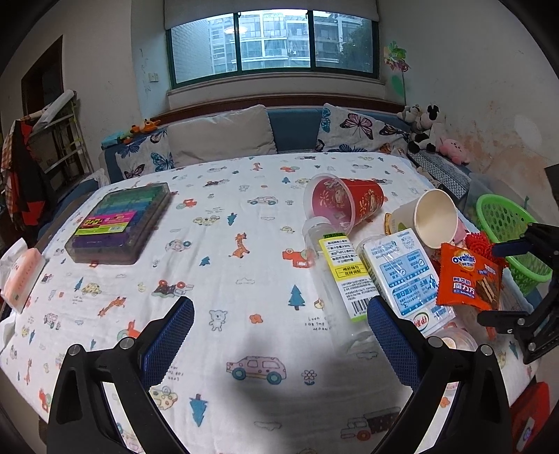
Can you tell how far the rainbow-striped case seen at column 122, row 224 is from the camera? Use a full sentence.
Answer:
Looking through the camera, the rainbow-striped case seen at column 122, row 224 is about 11.6 inches away.
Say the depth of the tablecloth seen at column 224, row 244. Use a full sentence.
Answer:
In camera coordinates, the tablecloth seen at column 224, row 244 has a depth of 12.1 inches.
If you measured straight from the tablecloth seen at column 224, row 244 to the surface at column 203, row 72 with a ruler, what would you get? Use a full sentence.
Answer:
The distance of the tablecloth seen at column 224, row 244 from the surface at column 203, row 72 is about 83.1 inches.
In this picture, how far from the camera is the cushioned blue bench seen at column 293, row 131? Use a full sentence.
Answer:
The distance from the camera to the cushioned blue bench seen at column 293, row 131 is 46.4 inches.
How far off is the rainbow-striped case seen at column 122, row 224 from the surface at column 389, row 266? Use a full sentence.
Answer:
As the crow flies, the surface at column 389, row 266 to the rainbow-striped case seen at column 122, row 224 is 15.3 inches.
